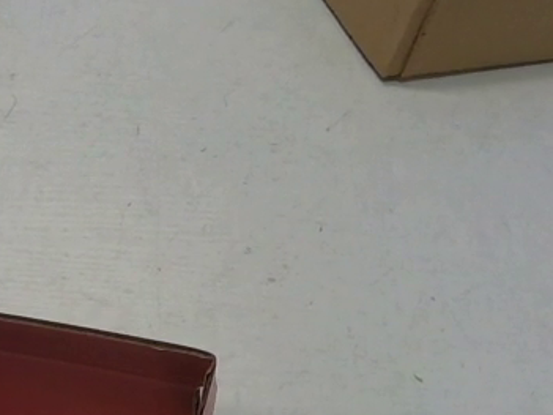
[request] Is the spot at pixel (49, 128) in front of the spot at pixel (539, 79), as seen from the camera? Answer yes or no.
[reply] yes
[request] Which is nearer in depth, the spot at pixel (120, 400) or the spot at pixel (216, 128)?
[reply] the spot at pixel (120, 400)
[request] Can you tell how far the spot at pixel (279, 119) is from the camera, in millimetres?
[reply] approximately 315 millimeters
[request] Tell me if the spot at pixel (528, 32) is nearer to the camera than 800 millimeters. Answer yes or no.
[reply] yes
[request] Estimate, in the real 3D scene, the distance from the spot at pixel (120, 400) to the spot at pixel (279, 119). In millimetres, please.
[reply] approximately 185 millimeters
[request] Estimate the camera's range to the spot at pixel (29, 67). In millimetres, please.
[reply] approximately 307 millimeters
